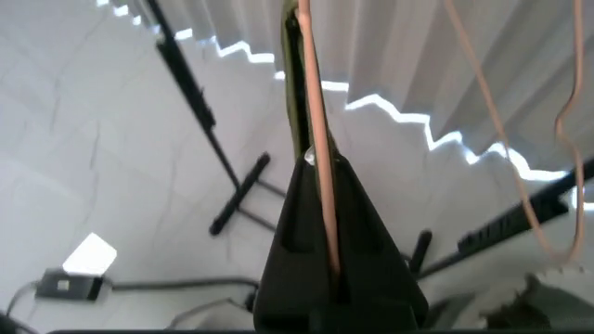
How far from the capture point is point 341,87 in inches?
57.61

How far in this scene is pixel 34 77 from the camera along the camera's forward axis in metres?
1.65

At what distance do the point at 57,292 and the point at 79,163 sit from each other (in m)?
0.57

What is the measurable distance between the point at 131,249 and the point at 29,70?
4.291 ft

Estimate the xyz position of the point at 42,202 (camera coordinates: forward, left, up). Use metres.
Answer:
(1.281, 1.084, -0.173)

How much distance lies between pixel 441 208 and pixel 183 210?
1.03 m

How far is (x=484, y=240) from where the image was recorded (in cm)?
55.2

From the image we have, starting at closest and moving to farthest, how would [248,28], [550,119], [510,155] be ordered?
[550,119] < [510,155] < [248,28]

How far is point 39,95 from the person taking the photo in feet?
5.20

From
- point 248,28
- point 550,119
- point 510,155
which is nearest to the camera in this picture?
point 550,119

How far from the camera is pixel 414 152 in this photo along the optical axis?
1.28 metres

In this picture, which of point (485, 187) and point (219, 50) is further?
point (219, 50)

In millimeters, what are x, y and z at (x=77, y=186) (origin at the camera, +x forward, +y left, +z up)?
(1313, 953, -102)

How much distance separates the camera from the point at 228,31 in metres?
1.56

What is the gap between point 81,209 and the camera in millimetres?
1258

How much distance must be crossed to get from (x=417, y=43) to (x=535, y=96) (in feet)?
1.39

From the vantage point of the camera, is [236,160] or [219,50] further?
[219,50]

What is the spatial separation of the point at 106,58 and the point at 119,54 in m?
0.07

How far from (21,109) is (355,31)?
170.5 cm

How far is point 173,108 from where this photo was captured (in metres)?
1.49

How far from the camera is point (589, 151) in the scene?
40.46 inches

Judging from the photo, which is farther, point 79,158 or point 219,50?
point 219,50

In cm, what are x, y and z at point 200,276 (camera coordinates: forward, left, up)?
(109.6, 33.9, -41.5)
